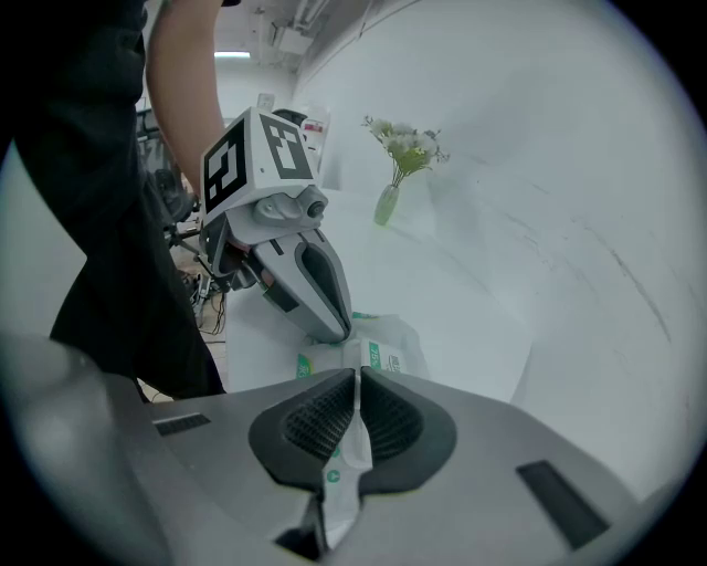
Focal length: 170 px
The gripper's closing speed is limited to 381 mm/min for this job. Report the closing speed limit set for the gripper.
The gripper's closing speed limit is 381 mm/min.
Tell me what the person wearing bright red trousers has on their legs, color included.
The person's trousers are black, not bright red.
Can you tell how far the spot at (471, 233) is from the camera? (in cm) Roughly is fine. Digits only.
49
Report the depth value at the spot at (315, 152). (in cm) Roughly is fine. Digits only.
152
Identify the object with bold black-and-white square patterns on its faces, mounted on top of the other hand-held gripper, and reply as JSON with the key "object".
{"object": "fiducial marker cube"}
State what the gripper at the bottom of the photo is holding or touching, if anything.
The gripper is pinching part of a white plastic package with green markings between its black fingertips.
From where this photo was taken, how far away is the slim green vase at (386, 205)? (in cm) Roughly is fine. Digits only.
55
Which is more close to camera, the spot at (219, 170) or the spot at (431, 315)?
spot at (219, 170)
